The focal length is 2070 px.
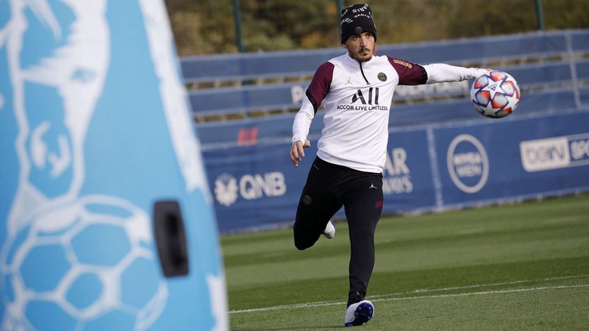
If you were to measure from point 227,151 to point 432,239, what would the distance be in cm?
1006

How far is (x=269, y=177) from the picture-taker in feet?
127

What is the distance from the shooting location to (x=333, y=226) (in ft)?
49.2

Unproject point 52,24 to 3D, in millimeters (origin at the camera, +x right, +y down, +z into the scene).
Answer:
(-640, -371, 5453)

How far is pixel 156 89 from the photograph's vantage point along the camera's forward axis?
18.2 feet

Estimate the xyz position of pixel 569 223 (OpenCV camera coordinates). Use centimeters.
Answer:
(393, 82, 2947)

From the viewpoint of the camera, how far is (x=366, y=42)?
13430mm

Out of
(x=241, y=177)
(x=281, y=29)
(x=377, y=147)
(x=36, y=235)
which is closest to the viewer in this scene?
(x=36, y=235)

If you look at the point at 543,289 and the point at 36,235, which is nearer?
the point at 36,235

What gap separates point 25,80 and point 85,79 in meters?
0.16

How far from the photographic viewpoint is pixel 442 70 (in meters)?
14.2

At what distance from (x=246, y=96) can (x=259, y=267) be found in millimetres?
21069

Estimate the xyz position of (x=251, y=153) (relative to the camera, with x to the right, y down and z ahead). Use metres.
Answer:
(-0.81, -0.23, 38.44)

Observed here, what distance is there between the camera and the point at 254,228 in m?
38.1

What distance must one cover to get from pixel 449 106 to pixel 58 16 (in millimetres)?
44750

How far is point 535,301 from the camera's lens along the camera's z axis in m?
13.8

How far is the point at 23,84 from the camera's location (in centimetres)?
539

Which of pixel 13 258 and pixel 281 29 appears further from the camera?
pixel 281 29

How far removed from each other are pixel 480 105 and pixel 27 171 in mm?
9343

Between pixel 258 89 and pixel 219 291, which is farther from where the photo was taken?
pixel 258 89

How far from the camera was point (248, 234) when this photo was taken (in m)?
37.4

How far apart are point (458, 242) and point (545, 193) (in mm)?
16893

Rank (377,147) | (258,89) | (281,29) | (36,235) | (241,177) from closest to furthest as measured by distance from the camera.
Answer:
(36,235) → (377,147) → (241,177) → (258,89) → (281,29)
